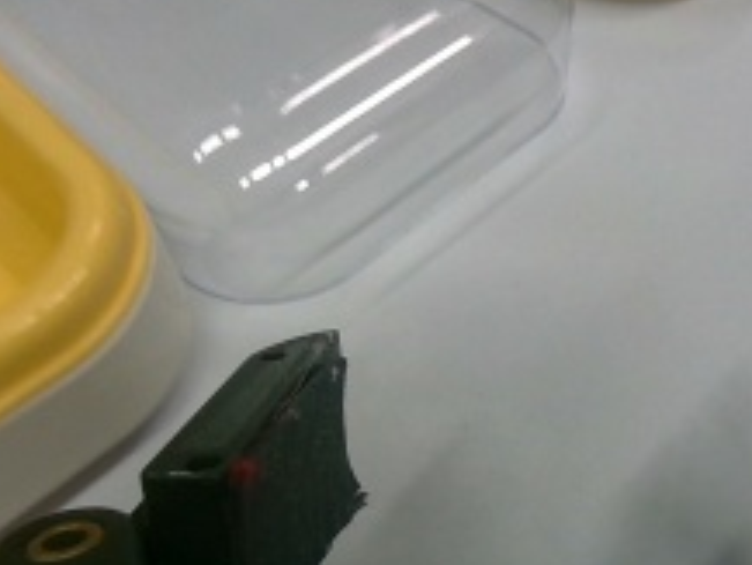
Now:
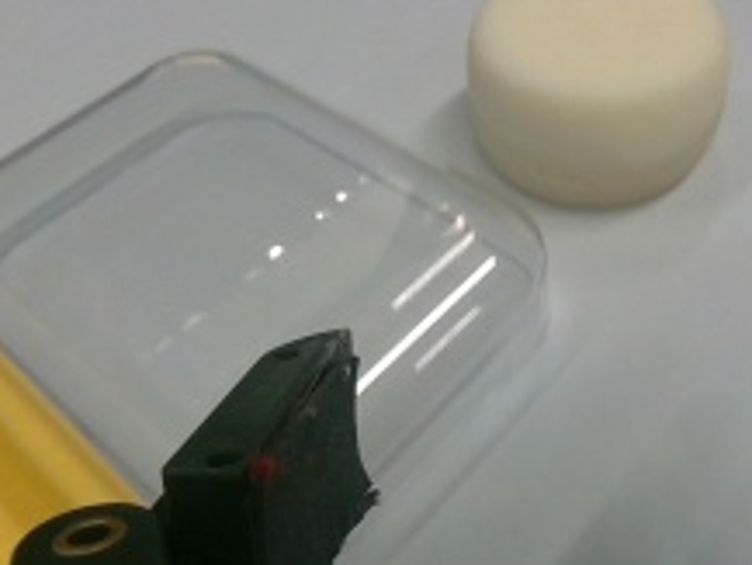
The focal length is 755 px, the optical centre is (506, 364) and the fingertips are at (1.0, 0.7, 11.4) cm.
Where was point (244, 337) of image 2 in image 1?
[234, 80]
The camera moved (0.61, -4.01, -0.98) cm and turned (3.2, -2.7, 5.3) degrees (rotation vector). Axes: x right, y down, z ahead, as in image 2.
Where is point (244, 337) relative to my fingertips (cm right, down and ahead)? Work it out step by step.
Same point in image 1: (234, 80)
Lens distortion: small
Without the rotation = (234, 80) rotated by (-3.2, 2.7, -5.3) degrees = (256, 155)
Disparity in y = 155 - 337 = -182 px
Pixels from centre = 155 - 364 = -209 px
Depth = (focal length · move down - pixels from centre · move ahead) / disparity = (755 · (-4.01) - (-209) · (-0.98)) / (-182) = (-3027.55 - 204.82) / (-182) = -3232.37 / (-182) = 17.8 cm
Right of the camera = (x - centre x) · depth / focal length = (244 - 506) · 17.8 / 755 = -6.2 cm
Down from the camera = (y - centre y) · depth / focal length = (337 - 364) · 17.8 / 755 = -0.6 cm
Offset = (right, down, depth) - fingertips = (-6.2, -0.6, 17.8) - (1.0, 0.7, 11.4) = (-7.2, -1.3, 6.4) cm
If I closed now, would that point be between the fingertips? no
